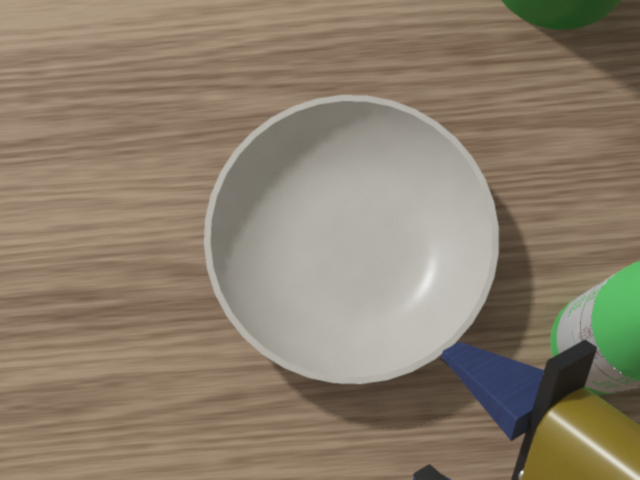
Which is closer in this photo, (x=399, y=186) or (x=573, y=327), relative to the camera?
(x=573, y=327)

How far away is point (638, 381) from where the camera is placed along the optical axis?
0.434 meters

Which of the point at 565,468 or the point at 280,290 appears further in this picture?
the point at 280,290

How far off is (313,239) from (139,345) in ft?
0.326

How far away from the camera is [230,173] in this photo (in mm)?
506

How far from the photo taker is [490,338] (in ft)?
1.701

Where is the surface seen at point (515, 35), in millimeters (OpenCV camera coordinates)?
(101, -105, 549)

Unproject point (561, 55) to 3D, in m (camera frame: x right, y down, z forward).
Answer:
(0.124, -0.095, 0.547)

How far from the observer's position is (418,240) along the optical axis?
1.719ft

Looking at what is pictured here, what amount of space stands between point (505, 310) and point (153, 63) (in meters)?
0.218

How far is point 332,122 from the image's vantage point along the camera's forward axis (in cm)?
52.0

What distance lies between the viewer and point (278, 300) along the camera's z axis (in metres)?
0.515

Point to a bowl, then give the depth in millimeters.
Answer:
(351, 239), 524 millimeters

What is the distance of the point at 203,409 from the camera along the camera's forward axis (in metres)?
0.512

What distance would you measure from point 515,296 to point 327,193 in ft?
0.346

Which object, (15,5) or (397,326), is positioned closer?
(397,326)

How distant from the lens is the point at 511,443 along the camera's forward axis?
508 mm

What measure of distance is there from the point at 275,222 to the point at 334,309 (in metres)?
0.052
